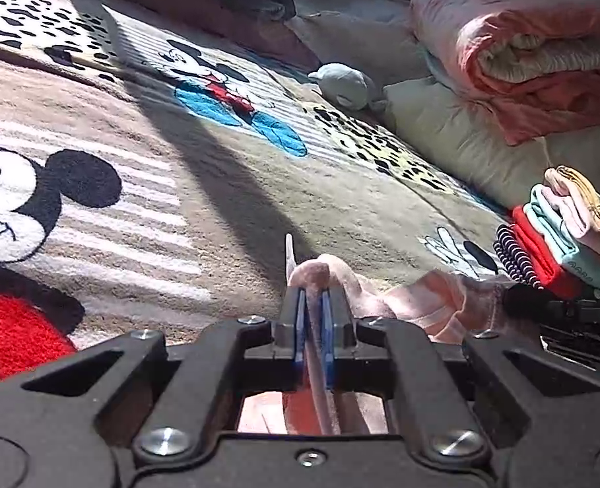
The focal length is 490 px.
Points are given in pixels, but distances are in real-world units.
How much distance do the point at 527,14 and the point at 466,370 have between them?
1.026 m

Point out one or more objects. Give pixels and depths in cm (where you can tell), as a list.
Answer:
- blanket [192, 181]: 37.7 cm
- pink garment [433, 297]

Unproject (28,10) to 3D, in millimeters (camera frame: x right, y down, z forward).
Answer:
(-375, -305, 542)

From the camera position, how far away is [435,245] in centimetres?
56.7

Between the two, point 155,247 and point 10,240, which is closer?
point 10,240

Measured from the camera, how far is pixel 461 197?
86.2cm

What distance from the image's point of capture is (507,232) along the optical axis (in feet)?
2.184

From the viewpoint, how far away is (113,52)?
55.1 cm

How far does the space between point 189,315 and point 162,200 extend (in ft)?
0.366

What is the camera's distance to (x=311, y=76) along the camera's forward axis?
103.3 centimetres

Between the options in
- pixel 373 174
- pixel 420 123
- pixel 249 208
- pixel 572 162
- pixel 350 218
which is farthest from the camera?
pixel 420 123

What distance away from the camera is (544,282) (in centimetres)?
53.5

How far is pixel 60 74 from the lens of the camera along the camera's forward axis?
410 millimetres

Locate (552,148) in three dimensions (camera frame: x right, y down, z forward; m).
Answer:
(0.502, -0.179, 0.874)

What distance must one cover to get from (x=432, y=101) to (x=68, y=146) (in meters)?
0.910

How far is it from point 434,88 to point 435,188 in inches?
15.69

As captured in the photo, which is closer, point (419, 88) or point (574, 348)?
point (574, 348)

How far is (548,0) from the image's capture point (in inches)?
35.31
